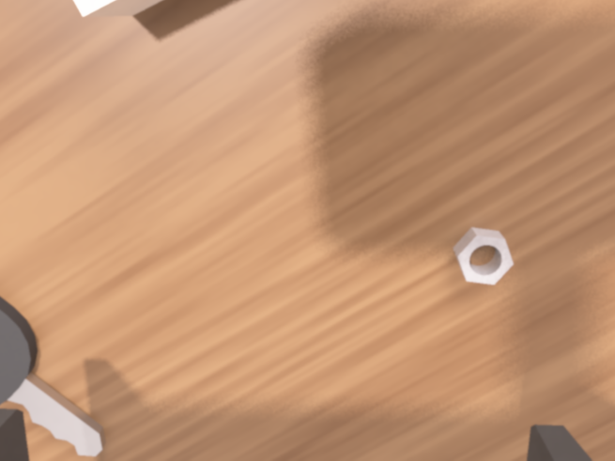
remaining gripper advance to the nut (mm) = 26
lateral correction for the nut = right
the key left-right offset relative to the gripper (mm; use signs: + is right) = -56
